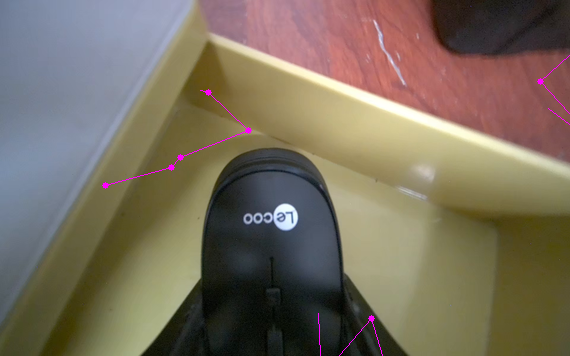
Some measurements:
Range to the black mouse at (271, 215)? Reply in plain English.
0.069 m or so.
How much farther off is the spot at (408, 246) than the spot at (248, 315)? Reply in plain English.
0.044 m behind.
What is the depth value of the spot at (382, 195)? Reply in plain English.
Maybe 0.116 m.
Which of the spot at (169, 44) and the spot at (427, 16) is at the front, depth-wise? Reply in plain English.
I'd say the spot at (169, 44).
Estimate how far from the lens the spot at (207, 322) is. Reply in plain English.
Maybe 0.067 m.
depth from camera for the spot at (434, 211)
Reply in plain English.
About 0.114 m.
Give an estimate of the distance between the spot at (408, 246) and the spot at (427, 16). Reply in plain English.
About 0.157 m, straight-line.
